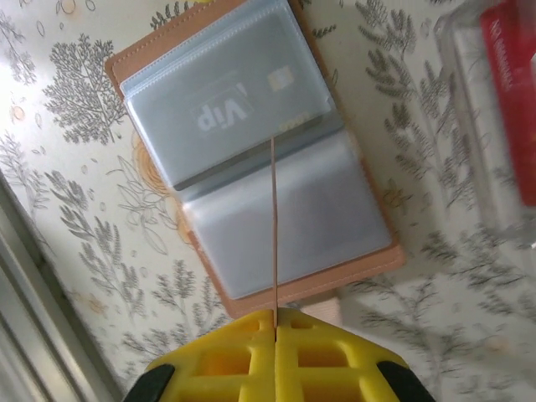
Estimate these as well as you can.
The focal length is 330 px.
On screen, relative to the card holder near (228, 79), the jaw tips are lower.
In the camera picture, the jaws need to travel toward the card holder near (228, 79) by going up.
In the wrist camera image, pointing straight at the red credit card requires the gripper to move up.
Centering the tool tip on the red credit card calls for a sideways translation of 10 cm right.
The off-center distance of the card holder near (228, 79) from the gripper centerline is 2 cm left.
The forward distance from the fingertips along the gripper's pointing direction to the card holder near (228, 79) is 10 cm.
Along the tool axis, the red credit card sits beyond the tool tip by 8 cm.
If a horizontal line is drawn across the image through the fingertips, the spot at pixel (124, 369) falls below it.
